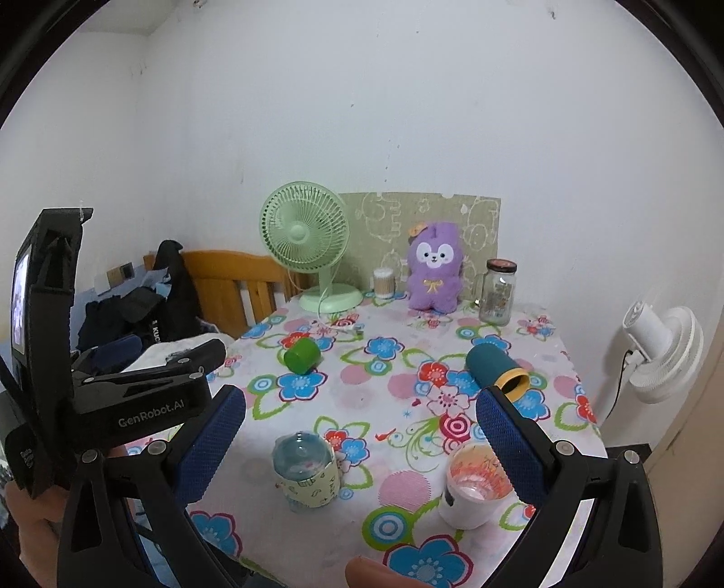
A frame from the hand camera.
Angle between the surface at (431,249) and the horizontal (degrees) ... 51 degrees
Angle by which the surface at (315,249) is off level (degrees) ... 75 degrees
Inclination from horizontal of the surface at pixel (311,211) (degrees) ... 81 degrees
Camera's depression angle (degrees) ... 21 degrees
